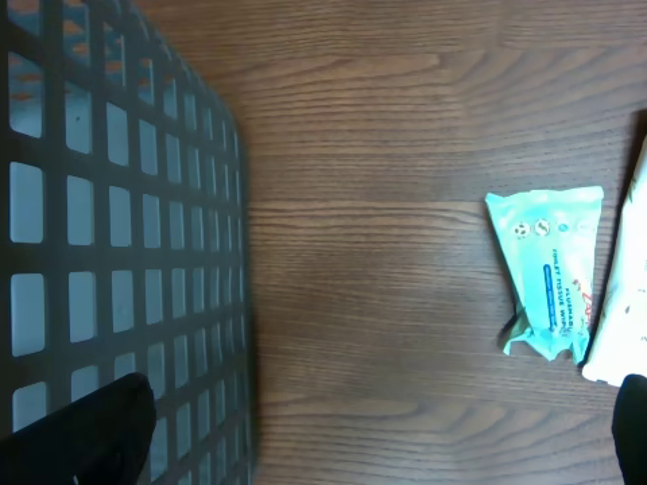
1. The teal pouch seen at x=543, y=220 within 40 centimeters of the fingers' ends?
yes
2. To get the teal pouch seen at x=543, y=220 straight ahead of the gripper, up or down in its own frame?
down
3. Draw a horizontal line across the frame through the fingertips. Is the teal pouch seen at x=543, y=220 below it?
no
